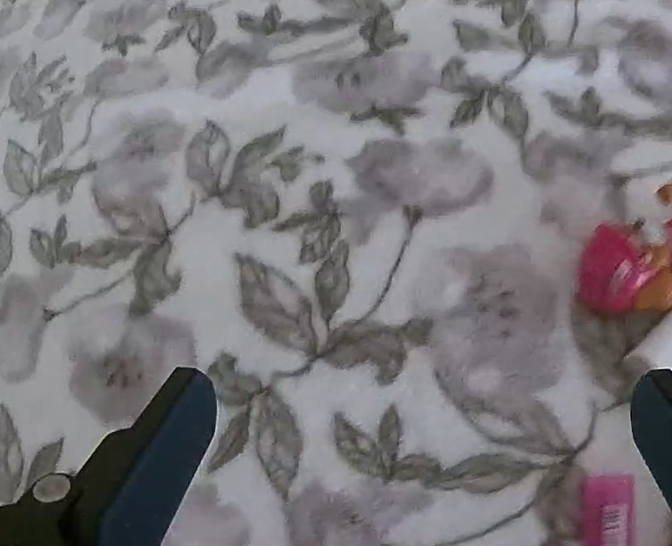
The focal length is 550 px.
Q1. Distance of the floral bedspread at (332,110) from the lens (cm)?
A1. Somewhere near 26.6 centimetres.

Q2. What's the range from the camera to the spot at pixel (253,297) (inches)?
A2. That's 9.4 inches.

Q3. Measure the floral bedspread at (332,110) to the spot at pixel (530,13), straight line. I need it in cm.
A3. Just about 13.3 centimetres.

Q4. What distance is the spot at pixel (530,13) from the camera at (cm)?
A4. Somewhere near 27.9 centimetres.

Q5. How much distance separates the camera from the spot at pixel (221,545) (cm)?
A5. Estimated at 19.9 centimetres.

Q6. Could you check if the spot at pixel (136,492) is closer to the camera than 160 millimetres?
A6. Yes

